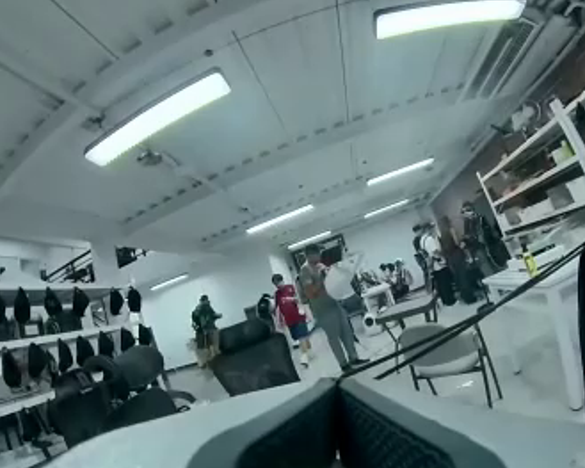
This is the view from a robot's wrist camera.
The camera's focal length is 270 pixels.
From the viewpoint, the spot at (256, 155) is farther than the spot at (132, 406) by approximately 8 ft.
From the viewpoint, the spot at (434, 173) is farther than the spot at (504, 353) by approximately 8 ft.
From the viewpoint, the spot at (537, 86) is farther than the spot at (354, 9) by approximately 2 ft.
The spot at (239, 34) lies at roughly 5 ft from the camera.
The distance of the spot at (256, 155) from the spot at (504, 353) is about 11 ft.
